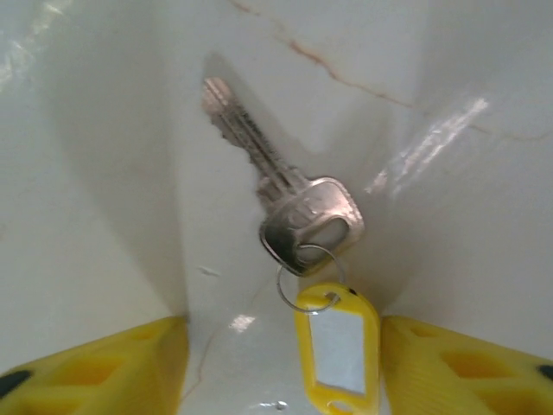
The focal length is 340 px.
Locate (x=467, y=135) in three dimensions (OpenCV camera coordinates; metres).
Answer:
(0.046, -0.017, 0.081)

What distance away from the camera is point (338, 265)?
8.8cm

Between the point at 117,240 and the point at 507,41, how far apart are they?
0.104 meters

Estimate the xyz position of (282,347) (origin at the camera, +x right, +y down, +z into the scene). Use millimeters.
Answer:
(1, 40, 97)

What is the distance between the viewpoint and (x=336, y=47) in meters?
0.075

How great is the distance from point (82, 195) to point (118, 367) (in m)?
0.042

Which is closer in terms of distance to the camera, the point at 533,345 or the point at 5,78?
the point at 5,78

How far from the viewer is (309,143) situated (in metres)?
0.081

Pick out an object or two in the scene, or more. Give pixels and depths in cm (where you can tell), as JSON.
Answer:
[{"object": "small ring", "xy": [307, 277]}, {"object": "white tabletop", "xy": [86, 173], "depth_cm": 8.2}, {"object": "yellow-tagged key", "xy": [289, 203], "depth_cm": 8.5}, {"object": "yellow tag", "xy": [339, 350], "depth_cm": 9.0}]

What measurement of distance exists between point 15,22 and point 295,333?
0.100 metres

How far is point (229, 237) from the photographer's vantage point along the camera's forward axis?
8.8cm

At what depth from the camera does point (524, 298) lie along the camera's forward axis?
9.4 cm

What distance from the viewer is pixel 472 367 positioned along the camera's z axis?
7.2 cm

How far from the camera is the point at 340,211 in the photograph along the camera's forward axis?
0.085 metres

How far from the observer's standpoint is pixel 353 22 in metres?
0.074

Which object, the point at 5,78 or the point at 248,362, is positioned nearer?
the point at 5,78
